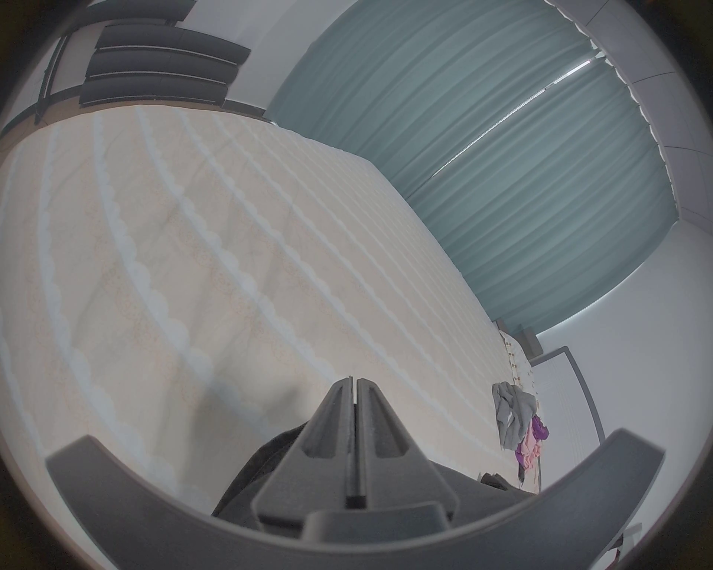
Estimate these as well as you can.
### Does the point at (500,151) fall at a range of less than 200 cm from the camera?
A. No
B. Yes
B

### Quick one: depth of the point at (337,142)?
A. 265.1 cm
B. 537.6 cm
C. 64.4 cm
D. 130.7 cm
D

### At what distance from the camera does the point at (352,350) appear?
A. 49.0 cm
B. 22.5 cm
B

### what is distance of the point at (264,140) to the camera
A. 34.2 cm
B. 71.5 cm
A

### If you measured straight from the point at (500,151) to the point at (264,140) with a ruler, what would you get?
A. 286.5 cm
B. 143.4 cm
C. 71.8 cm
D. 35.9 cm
B

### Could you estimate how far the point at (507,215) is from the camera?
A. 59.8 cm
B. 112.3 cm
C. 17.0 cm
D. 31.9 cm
B

